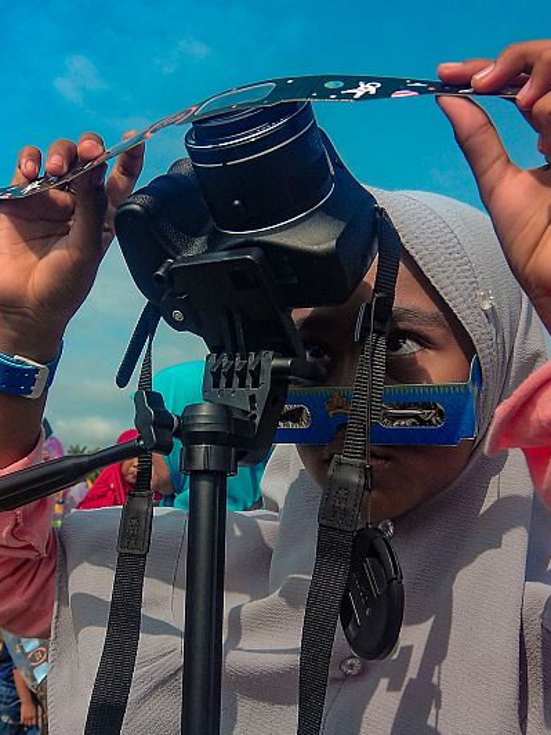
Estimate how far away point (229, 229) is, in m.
0.96
